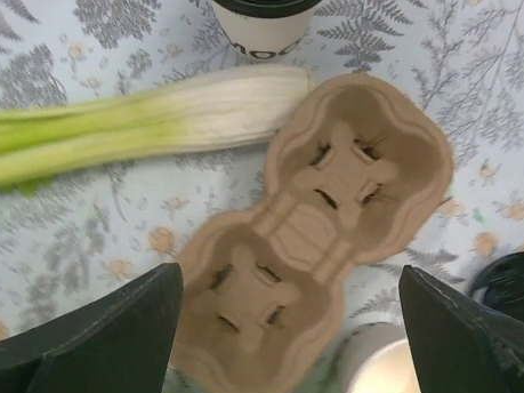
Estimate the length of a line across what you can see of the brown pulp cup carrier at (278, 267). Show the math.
Real span ≈ 21.0 cm
Endpoints: (191, 377), (410, 103)
Span in the image = √((410 − 191)² + (377 − 103)²) = 351 px
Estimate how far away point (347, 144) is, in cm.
31.4
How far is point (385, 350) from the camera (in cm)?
23.4
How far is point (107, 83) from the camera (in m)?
0.335
